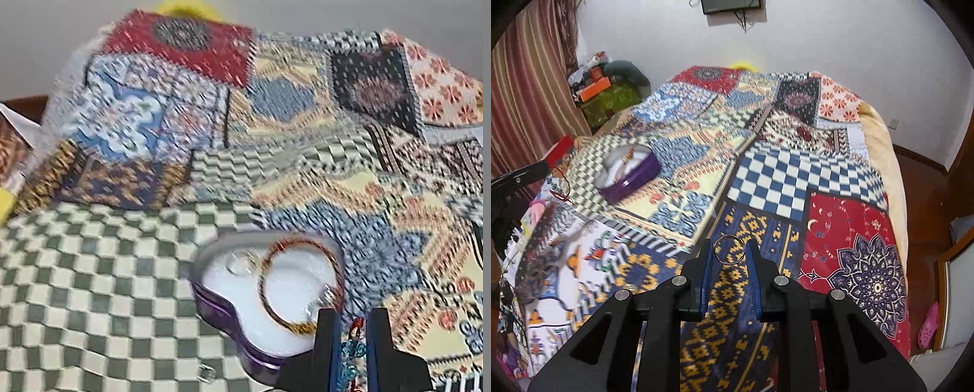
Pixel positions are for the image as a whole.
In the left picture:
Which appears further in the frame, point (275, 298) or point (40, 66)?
point (40, 66)

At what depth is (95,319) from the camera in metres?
0.249

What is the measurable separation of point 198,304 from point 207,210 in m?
0.090

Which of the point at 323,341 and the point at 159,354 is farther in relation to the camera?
the point at 159,354

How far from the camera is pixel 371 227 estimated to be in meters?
0.321

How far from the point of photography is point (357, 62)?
27.53 inches

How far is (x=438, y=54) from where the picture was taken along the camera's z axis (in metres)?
1.436

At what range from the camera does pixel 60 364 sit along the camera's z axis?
0.708 ft

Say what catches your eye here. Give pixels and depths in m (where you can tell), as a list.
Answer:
- purple heart-shaped tin (256, 317): 0.233 m
- braided bangle (289, 283)
- small ring (204, 374)

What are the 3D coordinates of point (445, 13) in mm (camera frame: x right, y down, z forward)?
(738, -727, 1321)

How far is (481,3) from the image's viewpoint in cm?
127.9

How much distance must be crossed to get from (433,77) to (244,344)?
632mm

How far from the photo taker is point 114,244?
0.945 feet

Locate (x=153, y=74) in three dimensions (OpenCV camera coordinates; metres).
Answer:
(-0.130, -0.168, 0.551)

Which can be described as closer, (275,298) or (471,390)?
(471,390)

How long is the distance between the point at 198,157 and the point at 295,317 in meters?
0.272

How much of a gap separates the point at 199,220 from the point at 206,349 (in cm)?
10.4

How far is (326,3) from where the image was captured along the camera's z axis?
131.2cm
